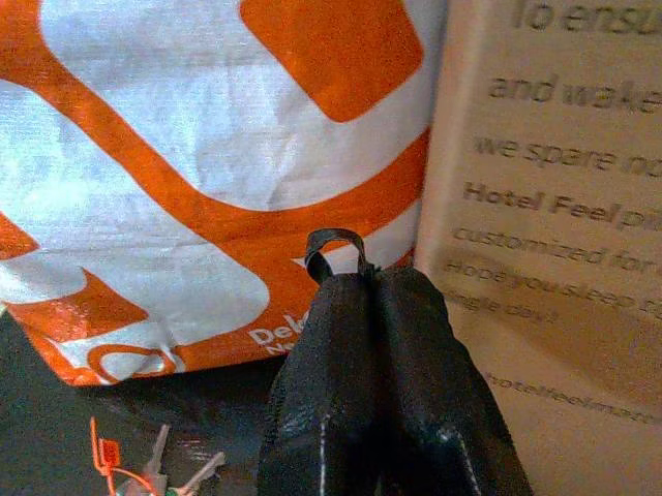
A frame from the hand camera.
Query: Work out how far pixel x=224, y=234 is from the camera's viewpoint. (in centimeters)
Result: 21.2 cm.
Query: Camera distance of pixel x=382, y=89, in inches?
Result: Approximately 7.0 in.
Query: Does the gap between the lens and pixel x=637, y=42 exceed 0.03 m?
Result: yes
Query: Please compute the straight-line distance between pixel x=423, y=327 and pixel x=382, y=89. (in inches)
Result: My estimate is 5.3 in.
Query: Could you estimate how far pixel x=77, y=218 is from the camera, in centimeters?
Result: Roughly 20.4 cm.
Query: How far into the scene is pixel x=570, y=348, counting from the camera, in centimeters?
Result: The depth is 13.7 cm.
